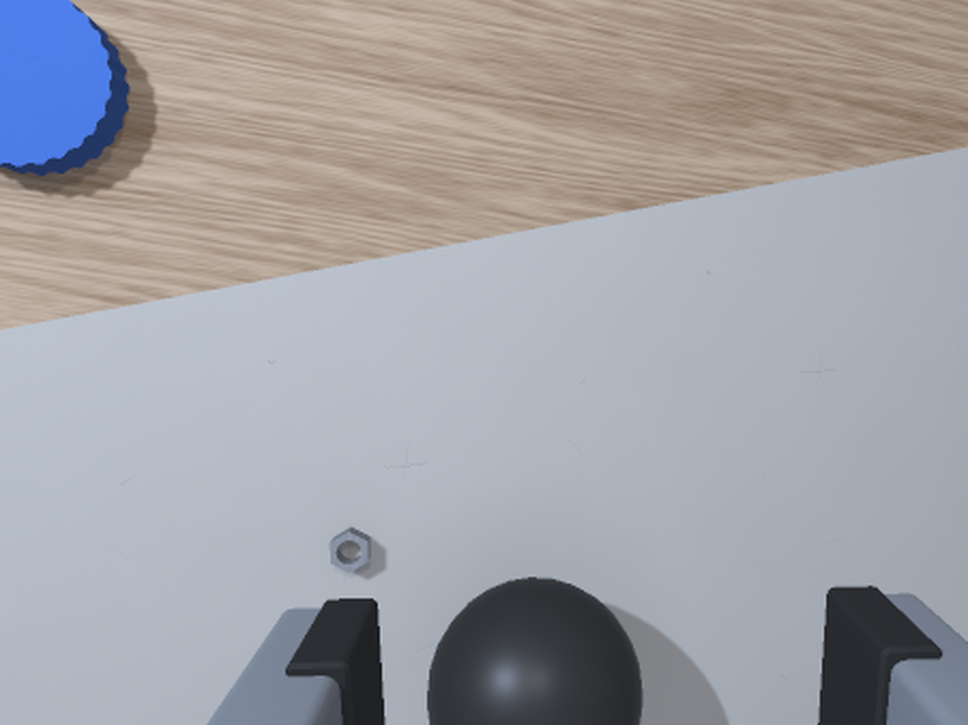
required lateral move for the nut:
Left.
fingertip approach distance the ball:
3 inches.
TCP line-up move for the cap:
Left 6 inches; up 4 inches.
